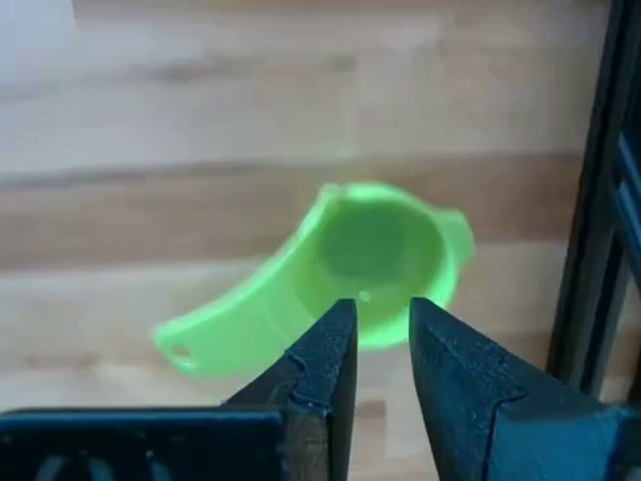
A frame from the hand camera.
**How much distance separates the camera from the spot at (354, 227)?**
Somewhere near 175 mm.

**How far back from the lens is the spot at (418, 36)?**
Around 169 mm.

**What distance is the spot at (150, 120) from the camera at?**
176 mm.

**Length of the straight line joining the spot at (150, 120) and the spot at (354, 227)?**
roughly 92 mm

